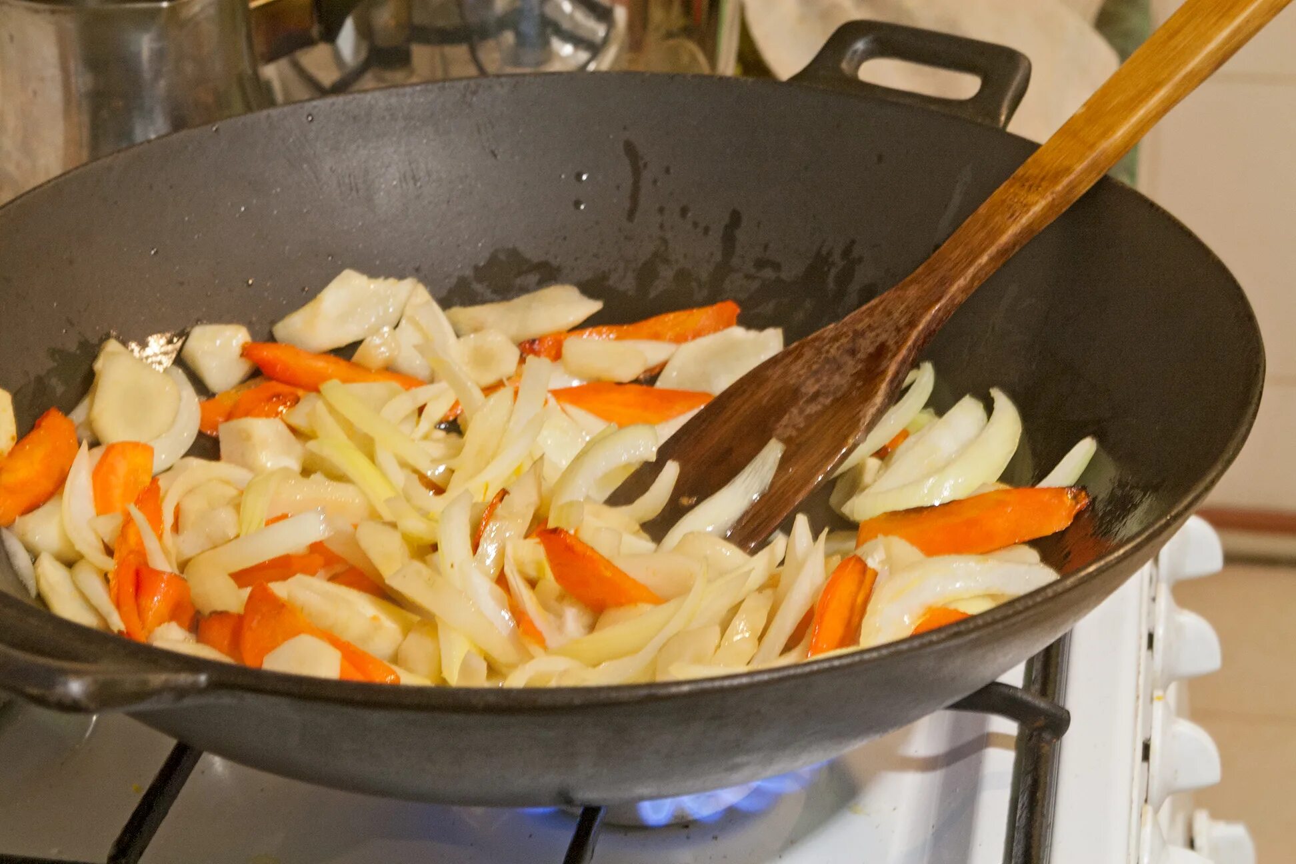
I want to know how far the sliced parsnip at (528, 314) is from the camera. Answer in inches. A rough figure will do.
Approx. 24 in
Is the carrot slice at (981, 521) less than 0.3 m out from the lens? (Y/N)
N
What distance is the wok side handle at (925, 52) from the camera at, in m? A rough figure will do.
Approx. 0.58 m
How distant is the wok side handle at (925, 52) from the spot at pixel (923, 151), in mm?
Approx. 31 mm
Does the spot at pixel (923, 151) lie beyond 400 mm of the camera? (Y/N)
Y
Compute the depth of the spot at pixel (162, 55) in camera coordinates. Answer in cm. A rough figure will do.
Approx. 57 cm
